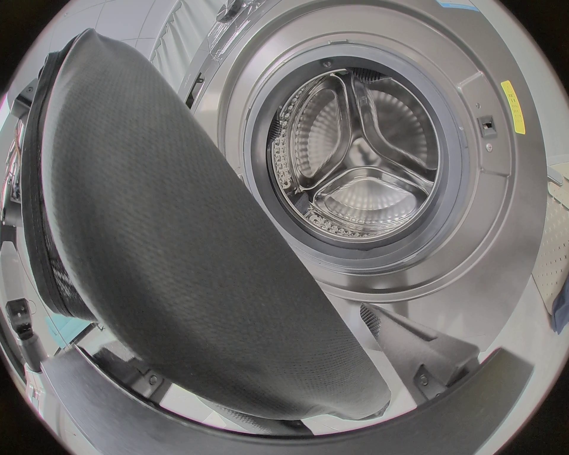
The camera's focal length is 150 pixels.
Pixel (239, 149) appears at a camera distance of 0.268 meters.
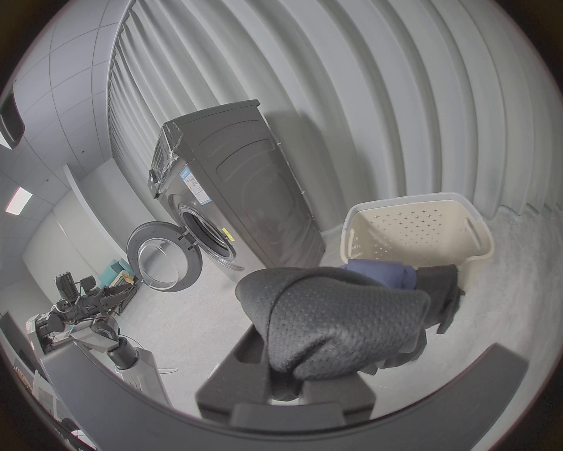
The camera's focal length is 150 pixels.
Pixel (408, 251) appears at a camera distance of 0.501 meters.
